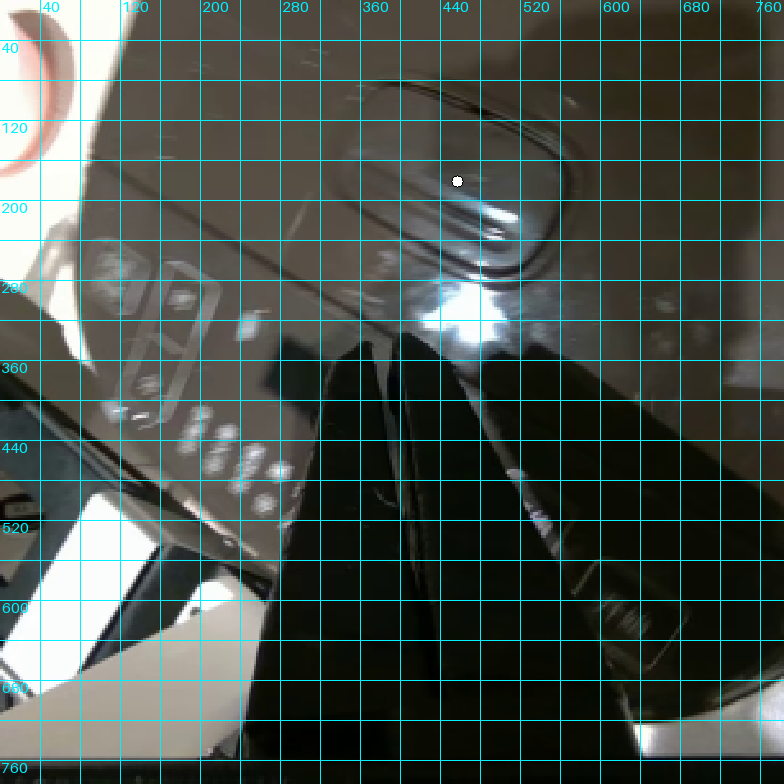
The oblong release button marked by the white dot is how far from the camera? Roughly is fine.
7 inches
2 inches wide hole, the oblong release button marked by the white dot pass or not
yep
